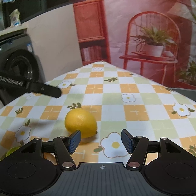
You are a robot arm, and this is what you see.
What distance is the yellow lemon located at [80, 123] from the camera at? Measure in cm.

The camera is 18.9 cm from the yellow lemon located at [80, 123].

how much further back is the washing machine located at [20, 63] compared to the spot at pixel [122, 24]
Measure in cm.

Approximately 33.6 cm.

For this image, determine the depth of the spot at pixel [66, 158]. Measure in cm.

6.2 cm, roughly.

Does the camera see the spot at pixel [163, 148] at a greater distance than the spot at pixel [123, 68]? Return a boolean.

false

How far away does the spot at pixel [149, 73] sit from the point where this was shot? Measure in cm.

About 77.7 cm from the camera.

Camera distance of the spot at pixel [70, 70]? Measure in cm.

Somewhere near 119.2 cm.

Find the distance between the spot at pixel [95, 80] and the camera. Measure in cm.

40.6 cm, roughly.

